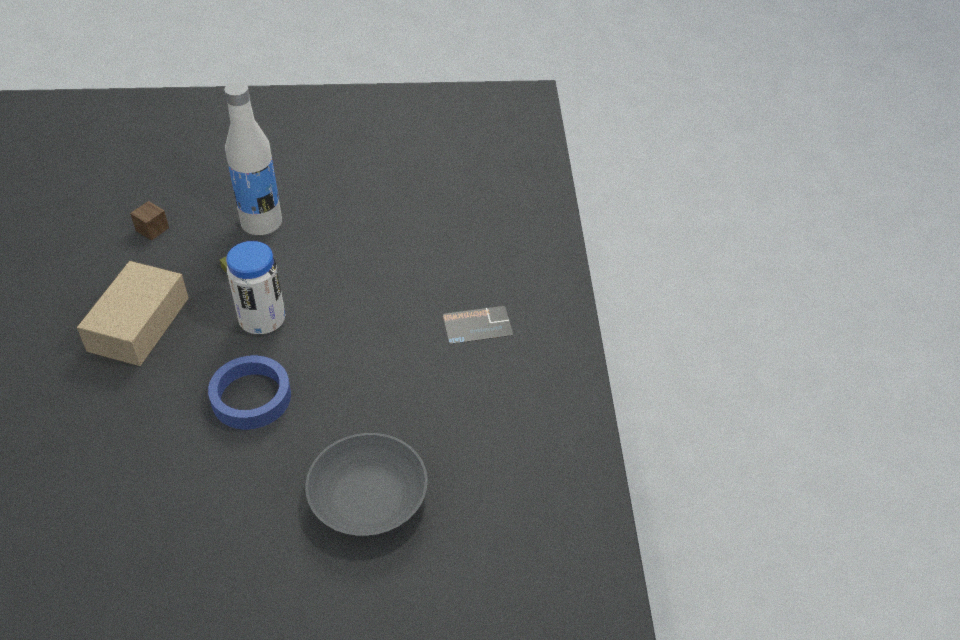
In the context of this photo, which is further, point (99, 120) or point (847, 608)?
point (847, 608)

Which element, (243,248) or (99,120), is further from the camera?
(99,120)

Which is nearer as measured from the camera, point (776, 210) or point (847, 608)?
point (847, 608)

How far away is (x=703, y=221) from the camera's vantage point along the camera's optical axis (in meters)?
2.757

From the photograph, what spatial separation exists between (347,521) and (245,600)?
0.138 meters

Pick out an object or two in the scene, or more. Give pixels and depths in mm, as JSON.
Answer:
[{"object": "box", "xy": [133, 313], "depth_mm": 1313}, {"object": "bowl", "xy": [366, 484], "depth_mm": 1196}]

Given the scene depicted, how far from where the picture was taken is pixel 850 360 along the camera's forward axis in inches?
95.76

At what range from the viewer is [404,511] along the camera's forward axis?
1163mm

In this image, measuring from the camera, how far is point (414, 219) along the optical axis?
59.59 inches

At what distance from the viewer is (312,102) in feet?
5.594

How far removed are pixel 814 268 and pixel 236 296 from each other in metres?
1.777

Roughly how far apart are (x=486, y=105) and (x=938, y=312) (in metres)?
1.440

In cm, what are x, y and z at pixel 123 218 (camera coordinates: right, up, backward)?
(-52.2, 14.9, -150.5)

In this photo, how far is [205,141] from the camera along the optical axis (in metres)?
1.630

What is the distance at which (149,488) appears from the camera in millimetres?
1193

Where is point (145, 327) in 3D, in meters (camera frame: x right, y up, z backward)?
(-0.425, -0.010, -1.305)

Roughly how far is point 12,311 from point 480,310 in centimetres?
62.7

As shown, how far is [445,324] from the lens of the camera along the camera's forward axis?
1372mm
